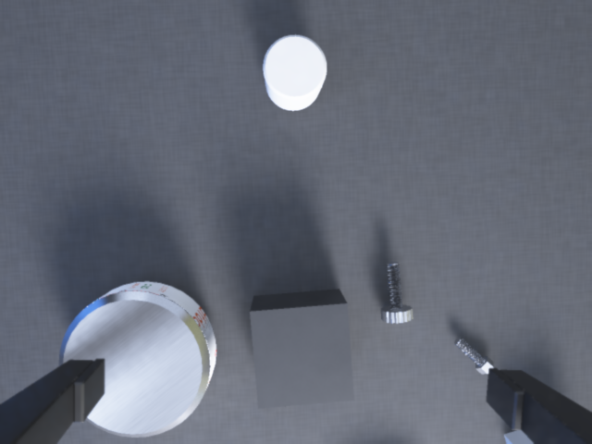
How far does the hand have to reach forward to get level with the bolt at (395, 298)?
Something like 16.4 cm.

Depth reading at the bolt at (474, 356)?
32.0 cm from the camera.

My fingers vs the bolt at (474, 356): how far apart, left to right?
Around 11.9 cm right.

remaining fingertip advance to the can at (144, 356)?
Looks like 14.3 cm.

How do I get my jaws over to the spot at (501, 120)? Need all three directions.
To get to the spot at (501, 120): 13.4 cm right, 8.8 cm up and 17.7 cm forward.

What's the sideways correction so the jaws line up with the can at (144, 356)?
Should be 7.8 cm left.

